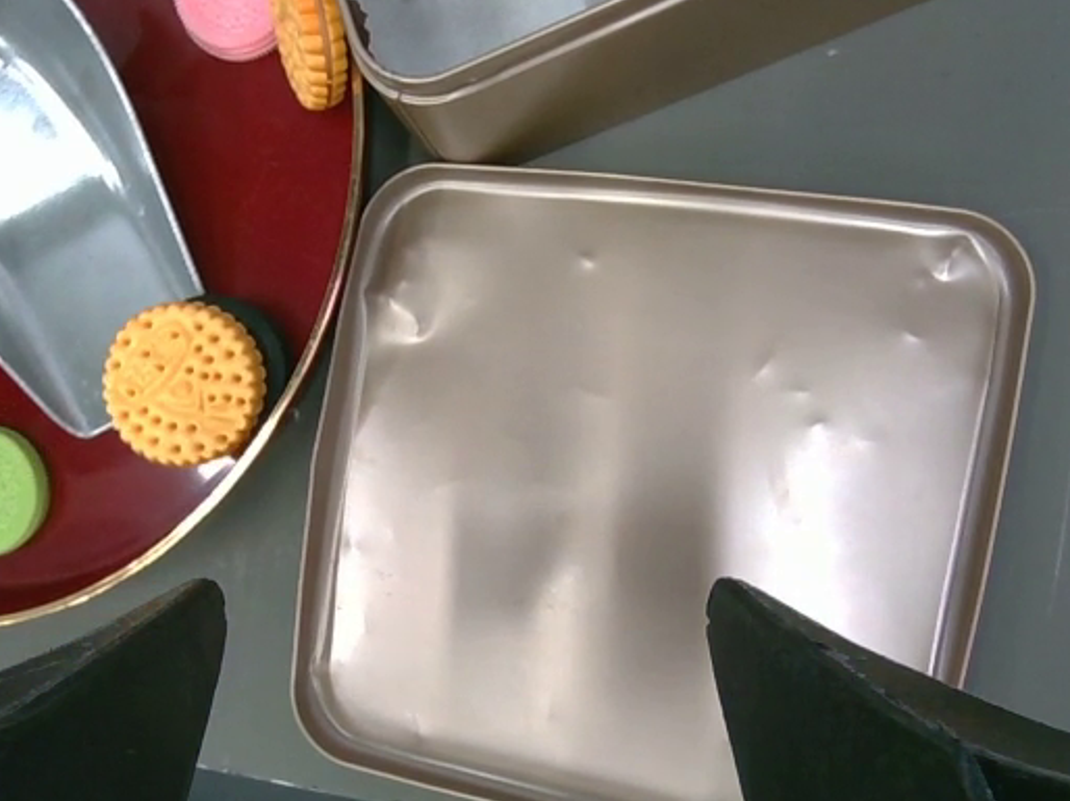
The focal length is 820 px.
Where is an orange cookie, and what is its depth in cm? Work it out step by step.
Location: (186, 377)
Opposite edges: (185, 302), (185, 464)
Span in pixels = 464 − 302 = 162 px
Real span ≈ 4.8 cm
Depth = focal length × real span / span in pixels = 820 × 4.8 / 162 = 24.3 cm
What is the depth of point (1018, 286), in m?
0.217
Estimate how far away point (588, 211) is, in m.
0.244
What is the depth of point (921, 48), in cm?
22.4
